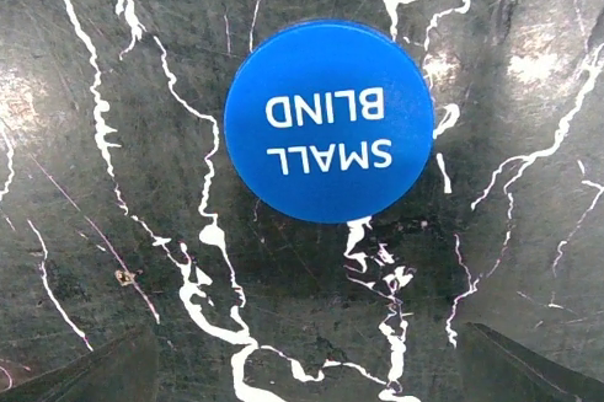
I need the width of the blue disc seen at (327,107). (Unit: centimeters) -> I'd estimate 4.8 cm.
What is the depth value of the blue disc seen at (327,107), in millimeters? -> 120 mm.
